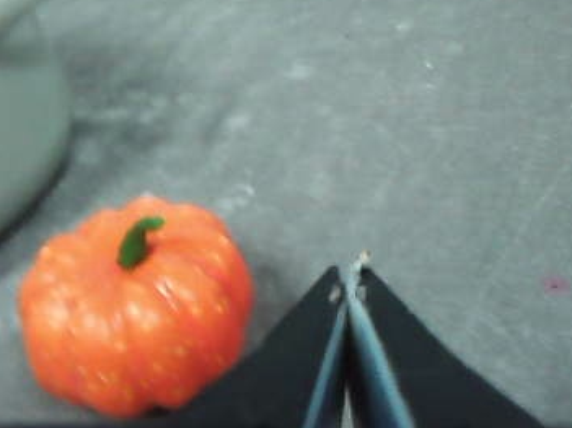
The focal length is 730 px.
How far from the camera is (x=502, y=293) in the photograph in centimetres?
29.0

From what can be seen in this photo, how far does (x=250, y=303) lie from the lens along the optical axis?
286mm

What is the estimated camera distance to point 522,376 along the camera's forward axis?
25.8 cm

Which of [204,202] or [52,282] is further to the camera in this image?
[204,202]

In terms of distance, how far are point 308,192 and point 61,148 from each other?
0.136 m

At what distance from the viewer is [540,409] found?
24.7 cm

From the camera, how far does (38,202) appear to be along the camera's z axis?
1.336 ft

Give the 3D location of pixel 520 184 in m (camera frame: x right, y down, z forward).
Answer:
(0.110, -0.013, 0.339)

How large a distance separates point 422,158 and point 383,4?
0.212m

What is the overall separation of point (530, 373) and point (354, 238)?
10.3 centimetres

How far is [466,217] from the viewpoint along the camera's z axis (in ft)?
1.079

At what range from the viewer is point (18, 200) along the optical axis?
366 mm

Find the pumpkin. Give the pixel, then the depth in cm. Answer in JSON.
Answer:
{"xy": [137, 310], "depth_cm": 25.5}

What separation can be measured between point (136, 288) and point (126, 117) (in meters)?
0.229

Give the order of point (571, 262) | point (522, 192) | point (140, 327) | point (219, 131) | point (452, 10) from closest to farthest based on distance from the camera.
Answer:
point (140, 327), point (571, 262), point (522, 192), point (219, 131), point (452, 10)

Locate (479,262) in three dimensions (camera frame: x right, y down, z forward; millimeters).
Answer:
(81, 21, 305)

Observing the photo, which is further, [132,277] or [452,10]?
[452,10]

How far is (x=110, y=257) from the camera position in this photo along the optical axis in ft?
0.898
